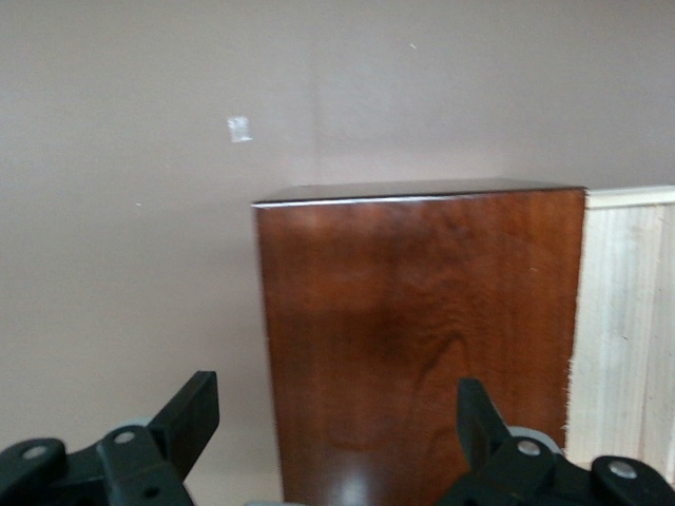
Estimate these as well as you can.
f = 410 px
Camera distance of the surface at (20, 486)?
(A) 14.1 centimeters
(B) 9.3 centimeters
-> B
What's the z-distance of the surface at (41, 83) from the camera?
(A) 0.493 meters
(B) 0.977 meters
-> A
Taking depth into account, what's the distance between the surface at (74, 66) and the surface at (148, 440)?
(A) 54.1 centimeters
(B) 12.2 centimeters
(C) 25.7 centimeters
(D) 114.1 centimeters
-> A
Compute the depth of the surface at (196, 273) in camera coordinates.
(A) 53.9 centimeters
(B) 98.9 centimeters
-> A
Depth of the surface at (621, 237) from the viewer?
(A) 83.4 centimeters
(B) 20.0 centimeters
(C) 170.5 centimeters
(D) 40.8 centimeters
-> D
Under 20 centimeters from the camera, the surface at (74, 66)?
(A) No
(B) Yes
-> A
